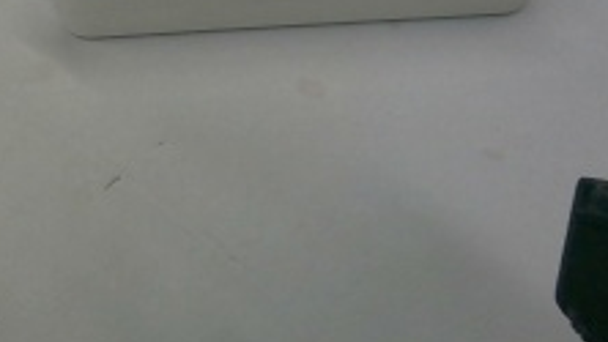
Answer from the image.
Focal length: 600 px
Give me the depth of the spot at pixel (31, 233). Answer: 0.158 m
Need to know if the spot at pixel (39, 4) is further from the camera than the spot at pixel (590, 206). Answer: Yes
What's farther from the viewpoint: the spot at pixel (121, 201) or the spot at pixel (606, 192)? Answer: The spot at pixel (121, 201)
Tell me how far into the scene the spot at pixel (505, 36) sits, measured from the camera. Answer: 0.213 m
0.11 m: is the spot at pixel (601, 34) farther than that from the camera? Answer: Yes
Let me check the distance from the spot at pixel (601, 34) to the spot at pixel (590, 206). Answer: 0.151 m
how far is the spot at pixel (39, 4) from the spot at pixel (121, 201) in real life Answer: 0.086 m
